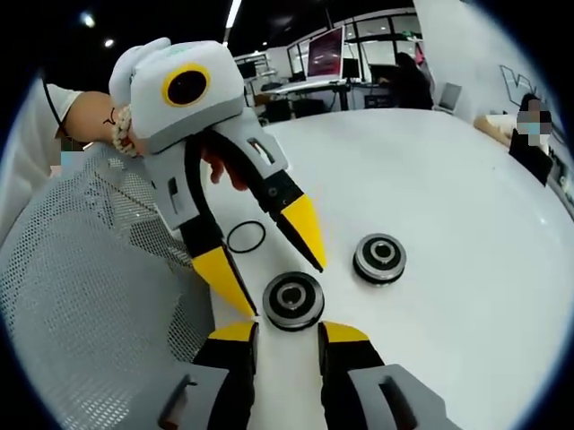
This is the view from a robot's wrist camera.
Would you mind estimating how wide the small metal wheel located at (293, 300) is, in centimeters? roughly 4.0 centimeters
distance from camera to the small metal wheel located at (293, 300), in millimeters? About 119 millimeters.
